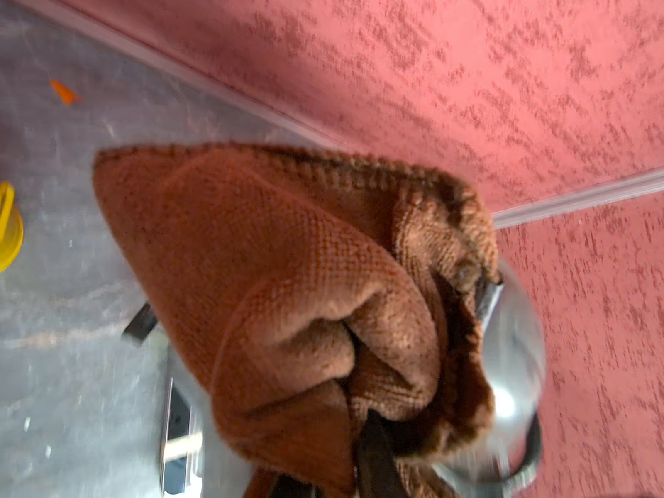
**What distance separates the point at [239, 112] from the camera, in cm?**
approximately 40.9 cm

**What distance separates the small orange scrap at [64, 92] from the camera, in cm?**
approximately 29.5 cm

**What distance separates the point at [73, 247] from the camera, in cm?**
approximately 28.1 cm

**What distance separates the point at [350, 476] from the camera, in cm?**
approximately 6.1 cm

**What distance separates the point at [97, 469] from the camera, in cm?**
approximately 26.6 cm

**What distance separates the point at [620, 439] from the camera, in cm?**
approximately 57.7 cm

